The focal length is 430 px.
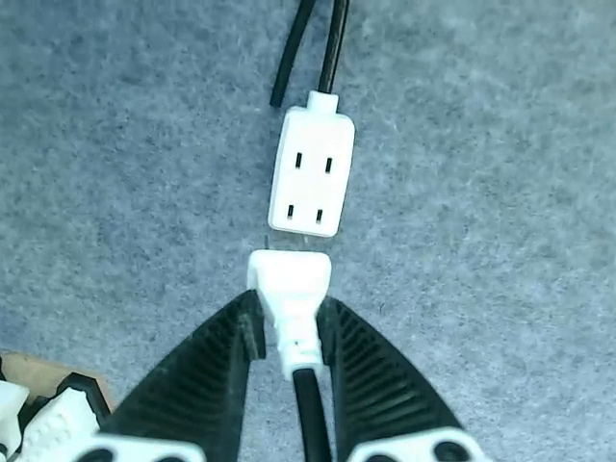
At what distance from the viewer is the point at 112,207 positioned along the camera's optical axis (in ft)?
0.644

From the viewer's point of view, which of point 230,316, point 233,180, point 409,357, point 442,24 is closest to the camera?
point 230,316

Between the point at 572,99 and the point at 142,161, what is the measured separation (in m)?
0.180

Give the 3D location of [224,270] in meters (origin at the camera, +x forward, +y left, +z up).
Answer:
(0.207, 0.045, -0.019)

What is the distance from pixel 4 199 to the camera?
0.196m

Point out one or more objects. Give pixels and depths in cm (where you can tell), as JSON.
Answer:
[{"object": "plug", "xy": [290, 281]}, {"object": "outlet", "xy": [310, 173], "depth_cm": 17.0}]

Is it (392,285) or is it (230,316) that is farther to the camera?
(392,285)

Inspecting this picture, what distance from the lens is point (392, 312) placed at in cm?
21.4

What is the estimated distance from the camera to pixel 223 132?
0.601 ft

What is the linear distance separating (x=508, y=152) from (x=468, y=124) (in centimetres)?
2.1

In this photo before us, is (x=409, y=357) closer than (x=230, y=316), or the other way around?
(x=230, y=316)

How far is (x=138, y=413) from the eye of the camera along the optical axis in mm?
83

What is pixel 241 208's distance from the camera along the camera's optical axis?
19.6 cm

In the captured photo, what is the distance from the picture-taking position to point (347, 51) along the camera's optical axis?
0.559 feet

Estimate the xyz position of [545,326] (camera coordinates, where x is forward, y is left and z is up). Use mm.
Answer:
(215, -112, -47)

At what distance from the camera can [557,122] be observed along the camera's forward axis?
0.178 metres

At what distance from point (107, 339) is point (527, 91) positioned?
0.227m

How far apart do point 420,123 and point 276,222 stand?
0.072 m
